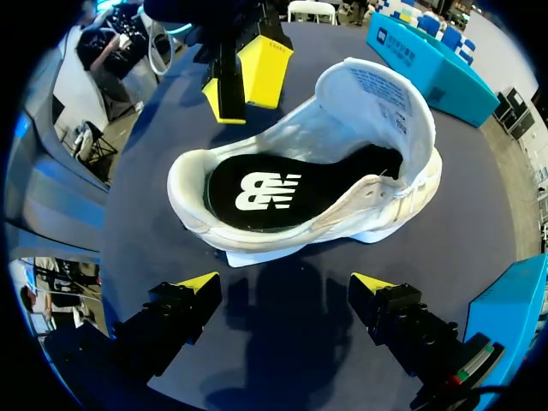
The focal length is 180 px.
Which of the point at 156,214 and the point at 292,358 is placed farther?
the point at 156,214

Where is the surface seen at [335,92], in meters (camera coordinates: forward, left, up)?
(0.089, -0.030, 0.072)

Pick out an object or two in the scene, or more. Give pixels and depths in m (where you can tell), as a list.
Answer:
- black insole (257,193): 0.131 m
- tongue (377,90)

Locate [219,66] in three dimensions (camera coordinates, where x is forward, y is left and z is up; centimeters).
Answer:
(9.0, 4.7, 10.2)

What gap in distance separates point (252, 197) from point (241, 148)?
3.8 cm

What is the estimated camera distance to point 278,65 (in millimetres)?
73

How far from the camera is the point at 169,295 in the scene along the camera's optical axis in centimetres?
6.2

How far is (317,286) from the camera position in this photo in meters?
0.177

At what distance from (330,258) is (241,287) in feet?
0.333

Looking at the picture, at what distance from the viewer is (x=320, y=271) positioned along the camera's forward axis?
0.182 metres

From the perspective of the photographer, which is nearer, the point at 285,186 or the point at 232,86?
the point at 232,86

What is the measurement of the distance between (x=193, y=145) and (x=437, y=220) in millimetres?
378

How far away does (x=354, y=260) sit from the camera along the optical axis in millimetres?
183

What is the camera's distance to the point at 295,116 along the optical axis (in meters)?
0.118

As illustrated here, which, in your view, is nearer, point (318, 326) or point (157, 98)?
point (318, 326)

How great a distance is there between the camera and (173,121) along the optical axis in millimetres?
257

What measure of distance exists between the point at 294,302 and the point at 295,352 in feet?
0.207

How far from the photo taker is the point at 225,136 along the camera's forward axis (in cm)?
23.6
